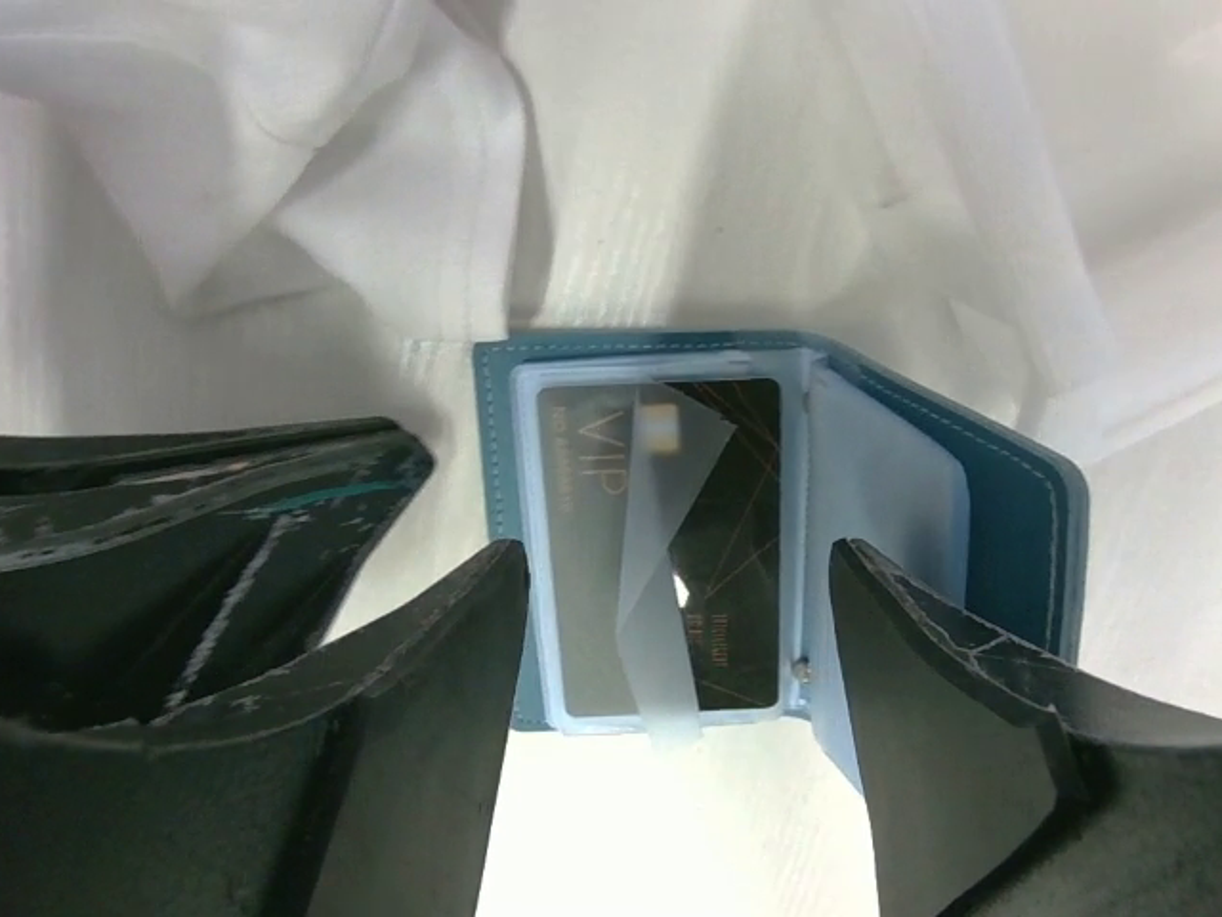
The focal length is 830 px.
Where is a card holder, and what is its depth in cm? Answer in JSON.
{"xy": [905, 476], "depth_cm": 14.8}
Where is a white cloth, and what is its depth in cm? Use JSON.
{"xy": [298, 128], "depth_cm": 14.8}
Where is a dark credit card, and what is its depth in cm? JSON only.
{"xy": [726, 543], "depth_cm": 19.0}
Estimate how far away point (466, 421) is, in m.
0.194
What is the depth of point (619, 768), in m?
0.228
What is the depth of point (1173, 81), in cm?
17.3
